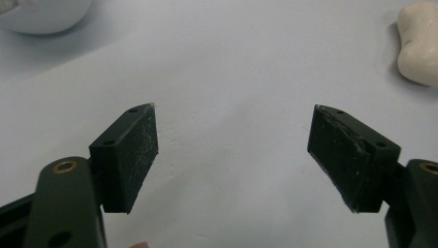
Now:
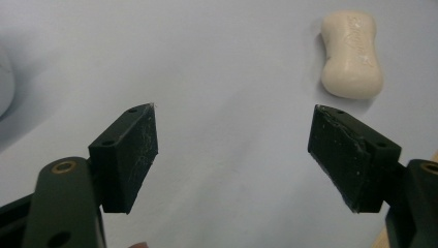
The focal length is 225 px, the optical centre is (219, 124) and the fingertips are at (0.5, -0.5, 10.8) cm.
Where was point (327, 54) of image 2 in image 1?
[404, 39]
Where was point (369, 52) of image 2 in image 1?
out of view
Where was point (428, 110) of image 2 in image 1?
out of view
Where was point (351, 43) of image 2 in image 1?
[437, 29]
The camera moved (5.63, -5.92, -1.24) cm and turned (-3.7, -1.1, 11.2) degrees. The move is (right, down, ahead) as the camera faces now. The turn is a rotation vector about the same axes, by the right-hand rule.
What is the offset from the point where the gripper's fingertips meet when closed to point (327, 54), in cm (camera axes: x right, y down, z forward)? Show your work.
Match in image 1: (404, 39)
Lens distortion: small
Corrected for the turn = (404, 39) rotated by (3.7, 1.1, -11.2) degrees = (395, -16)
Disparity in y = -16 − 54 = -70 px
Pixels from centre = -16 − 124 = -140 px
Depth = (focal length × move down − pixels from centre × move ahead) ÷ disparity = (225 × (-5.92) − (-140) × (-1.24)) ÷ (-70) = (-1332 − 173.6) ÷ (-70) = -1505.6 ÷ (-70) = 21.5 cm
Right of the camera = (x − centre x) × depth ÷ focal length = (327 − 219) × 21.5 ÷ 225 = 10.3 cm
Down from the camera = (y − centre y) × depth ÷ focal length = (54 − 124) × 21.5 ÷ 225 = -6.7 cm
Offset = (right, down, depth) − fingertips = (10.3, -6.7, 21.5) − (0.5, -0.5, 10.8) = (9.8, -6.2, 10.7) cm
Would closing now pinch that exact spot? no
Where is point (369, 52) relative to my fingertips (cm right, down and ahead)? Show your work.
Match in image 1: out of view, so can't triangulate
Depth by eye ≈ 19.3 cm
Right of the camera ≈ 13.0 cm
Down from the camera ≈ -6.3 cm
Offset = (right, down, depth) − fingertips = (13.0, -6.3, 19.3) − (0.5, -0.5, 10.8) = (12.5, -5.8, 8.5) cm
Would closing now pinch that exact spot? no
